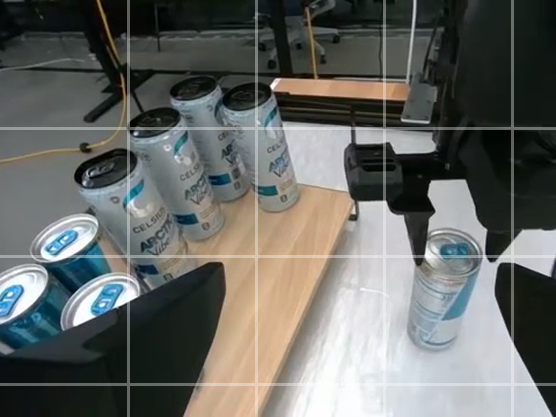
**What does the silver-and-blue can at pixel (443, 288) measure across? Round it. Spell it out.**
five centimetres

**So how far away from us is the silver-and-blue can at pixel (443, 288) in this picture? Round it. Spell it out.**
thirty-one centimetres

